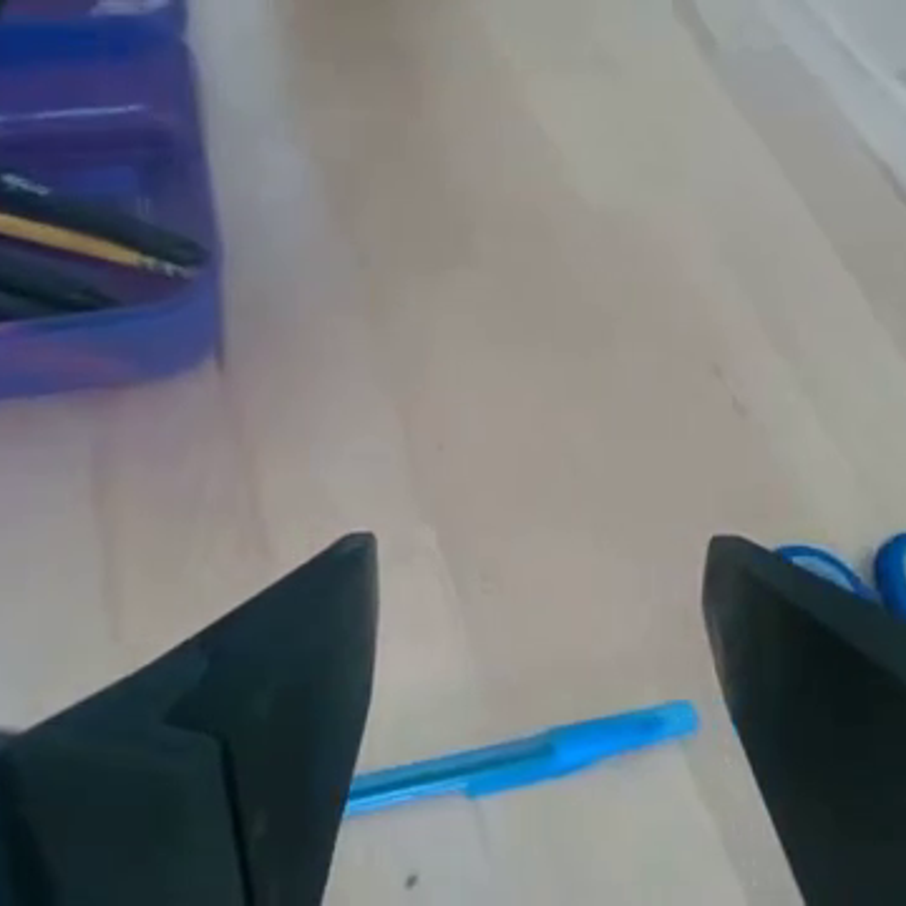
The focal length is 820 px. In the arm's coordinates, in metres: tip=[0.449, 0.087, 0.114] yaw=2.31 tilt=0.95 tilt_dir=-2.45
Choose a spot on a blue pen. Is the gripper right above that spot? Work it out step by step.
Blue pen: pixel (522, 758)
Where the gripper would land: (474, 780)
Gap right in the image ≈ 0.012 m
Gap up in the image ≈ 0.005 m
Image right, in the arm's axes = (cos(yaw), sin(yaw)) = (cos(2.31), sin(2.31)) = (-0.674, 0.739)
Image up, in the arm's axes = (-sin(yaw), cos(yaw)) = (-0.739, -0.674)
Move = gap right * image right + gap up * image up = 0.012 * (-0.674, 0.739) + 0.005 * (-0.739, -0.674) = (-0.012, 0.005) m
Target = tip + move = (0.449, 0.087) + (-0.012, 0.005) = (0.437, 0.092) m
Distance to move = sqrt((-0.012)^2 + 0.005^2) = 0.013 m
Lined up (within 0.02 m)? 0.013 < 0.02, so yes
